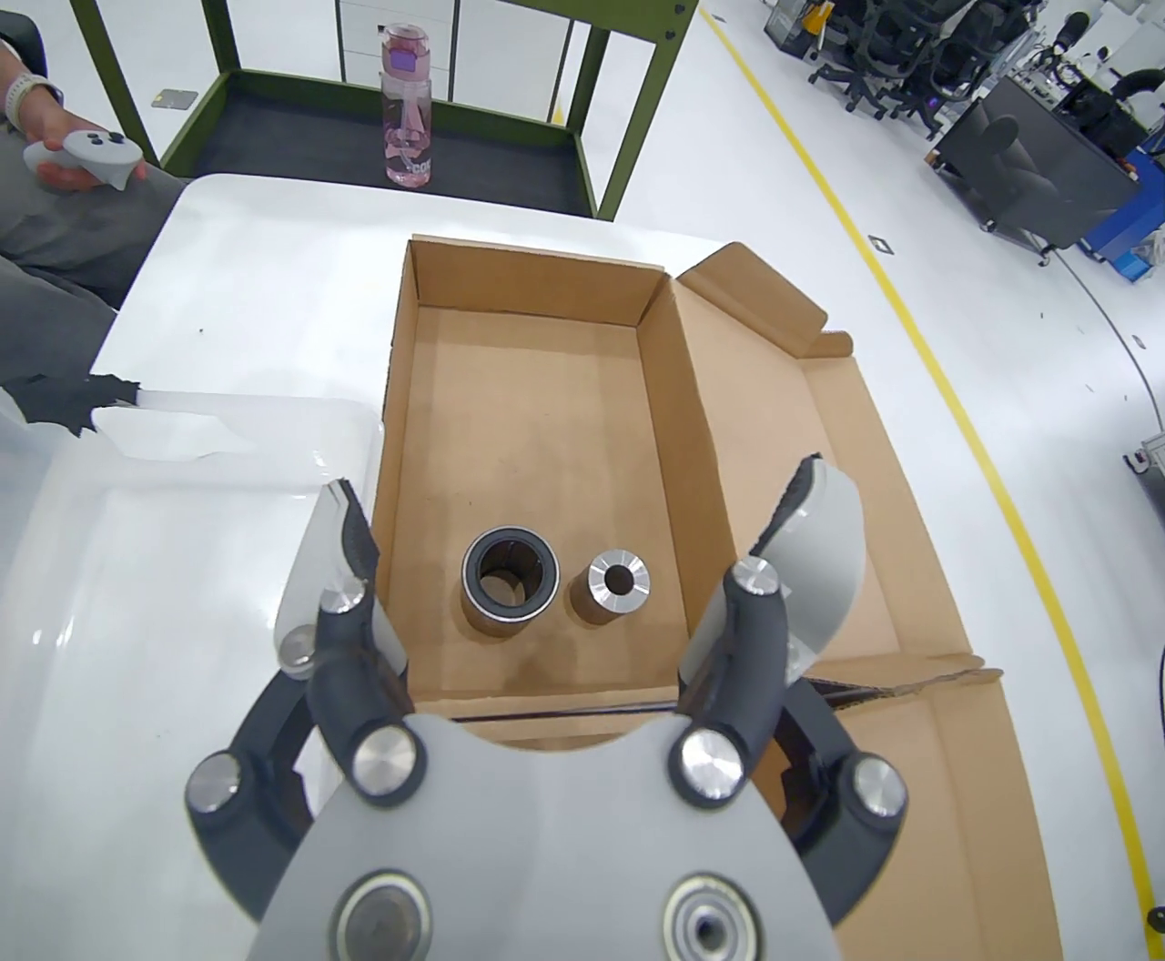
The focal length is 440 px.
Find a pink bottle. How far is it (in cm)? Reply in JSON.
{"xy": [406, 88], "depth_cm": 61.7}
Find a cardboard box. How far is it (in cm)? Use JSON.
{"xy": [596, 405], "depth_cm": 37.5}
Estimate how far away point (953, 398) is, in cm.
157.2
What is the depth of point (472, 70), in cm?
148.5
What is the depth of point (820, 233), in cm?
187.5
